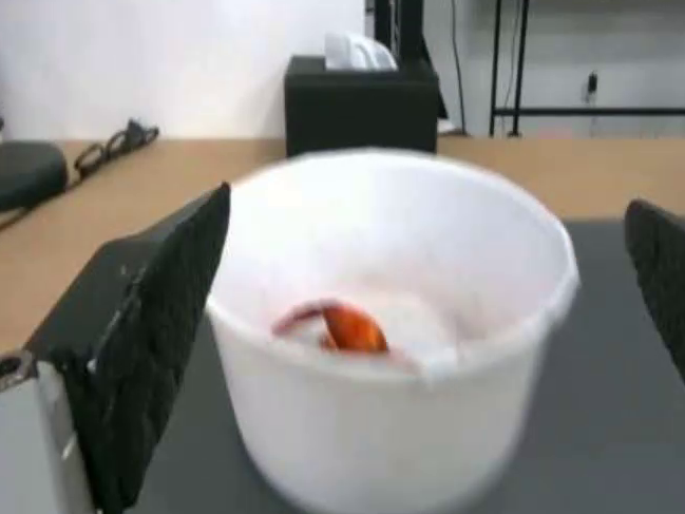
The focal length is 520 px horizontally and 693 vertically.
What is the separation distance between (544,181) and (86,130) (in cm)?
67.3

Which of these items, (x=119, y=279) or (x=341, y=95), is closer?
(x=119, y=279)

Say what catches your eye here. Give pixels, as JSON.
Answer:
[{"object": "bowl", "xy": [393, 331]}]

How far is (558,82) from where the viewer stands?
3.02 meters

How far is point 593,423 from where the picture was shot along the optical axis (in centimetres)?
33.5

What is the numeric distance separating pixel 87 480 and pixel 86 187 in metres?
0.65

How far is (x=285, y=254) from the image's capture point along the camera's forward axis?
0.41 meters

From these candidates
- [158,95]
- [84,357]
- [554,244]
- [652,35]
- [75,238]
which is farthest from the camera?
[652,35]

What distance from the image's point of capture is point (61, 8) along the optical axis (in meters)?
0.74

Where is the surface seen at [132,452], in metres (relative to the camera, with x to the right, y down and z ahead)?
(-0.036, 0.025, 0.092)

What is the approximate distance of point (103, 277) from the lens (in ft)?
0.31

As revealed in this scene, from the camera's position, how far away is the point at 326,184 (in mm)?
420

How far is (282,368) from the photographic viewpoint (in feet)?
0.81

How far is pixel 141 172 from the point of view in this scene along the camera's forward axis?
698 millimetres

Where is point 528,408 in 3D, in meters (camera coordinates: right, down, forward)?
(0.128, 0.078, 0.347)

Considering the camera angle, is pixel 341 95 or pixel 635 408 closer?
pixel 635 408

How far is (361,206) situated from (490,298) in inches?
4.80
